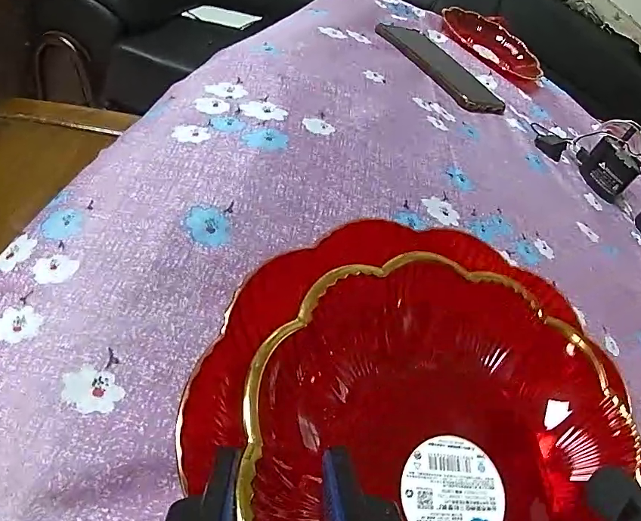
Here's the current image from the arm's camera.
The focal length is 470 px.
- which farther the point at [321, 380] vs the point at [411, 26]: point at [411, 26]
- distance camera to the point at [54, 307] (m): 0.15
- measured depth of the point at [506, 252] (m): 0.30
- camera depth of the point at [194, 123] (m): 0.25
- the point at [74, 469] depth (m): 0.12
